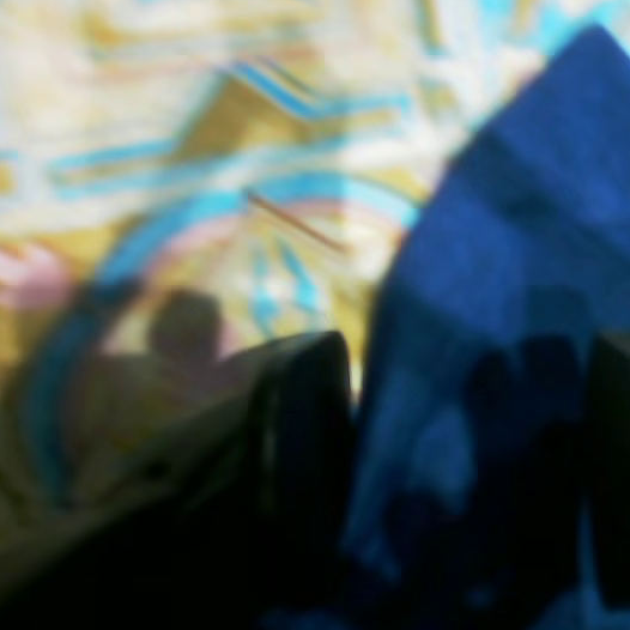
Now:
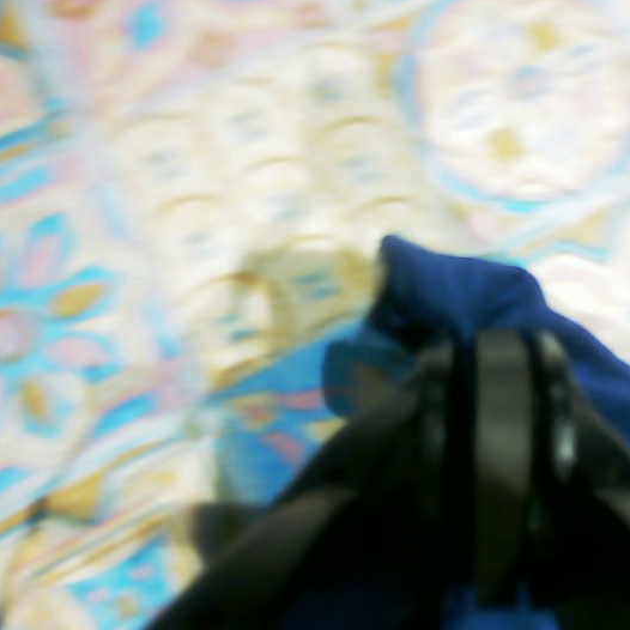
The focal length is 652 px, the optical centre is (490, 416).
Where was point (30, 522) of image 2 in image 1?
out of view
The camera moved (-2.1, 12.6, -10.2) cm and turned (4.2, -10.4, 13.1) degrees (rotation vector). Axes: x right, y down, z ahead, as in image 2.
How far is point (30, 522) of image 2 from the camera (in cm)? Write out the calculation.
Same point in image 1: out of view, so can't triangulate
Estimated depth ≈ 19.3 cm
